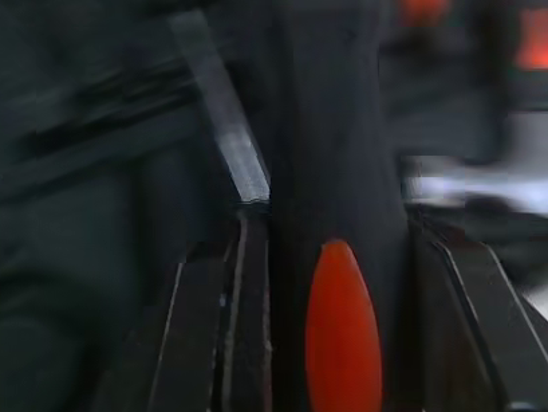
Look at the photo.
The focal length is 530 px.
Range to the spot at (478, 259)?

0.074 m or so.

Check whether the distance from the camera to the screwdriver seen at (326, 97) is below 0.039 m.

no

